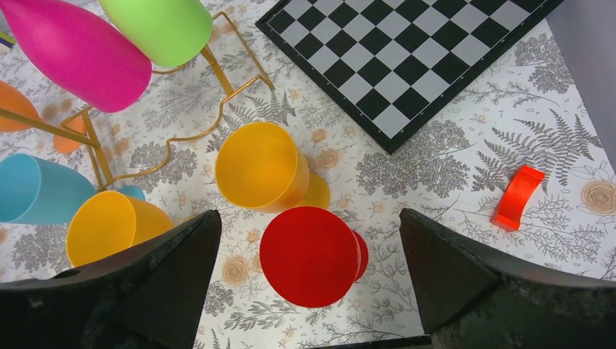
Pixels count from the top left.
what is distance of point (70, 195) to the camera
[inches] roughly 15.1 inches
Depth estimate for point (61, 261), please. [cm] roughly 51.7 centimetres
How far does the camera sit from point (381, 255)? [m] roughly 0.402 metres
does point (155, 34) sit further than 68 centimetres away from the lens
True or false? false
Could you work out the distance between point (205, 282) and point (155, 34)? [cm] roughly 26.3 centimetres
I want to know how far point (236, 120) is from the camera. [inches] roughly 19.8 inches
